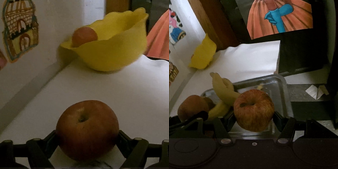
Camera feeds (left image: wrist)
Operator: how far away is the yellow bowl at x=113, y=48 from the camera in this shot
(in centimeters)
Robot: The camera is 22.8 cm from the yellow bowl at x=113, y=48.
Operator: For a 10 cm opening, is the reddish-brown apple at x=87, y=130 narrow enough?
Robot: Yep.
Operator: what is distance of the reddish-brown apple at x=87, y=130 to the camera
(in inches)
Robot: It's roughly 4.6 in from the lens.
